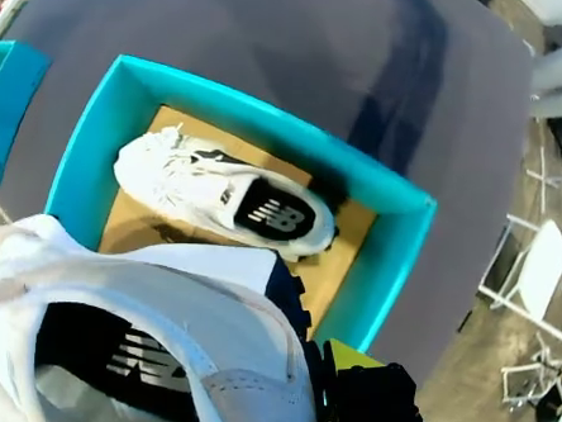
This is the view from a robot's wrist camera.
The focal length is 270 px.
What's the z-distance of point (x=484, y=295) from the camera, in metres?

1.125 m.

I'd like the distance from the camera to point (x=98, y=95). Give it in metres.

0.223 m.

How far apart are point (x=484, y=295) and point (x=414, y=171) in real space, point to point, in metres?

1.312 m.

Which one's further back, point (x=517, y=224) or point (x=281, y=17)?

Point (x=517, y=224).

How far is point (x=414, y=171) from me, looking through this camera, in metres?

0.362 m.

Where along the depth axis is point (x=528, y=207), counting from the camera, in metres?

1.137 m.

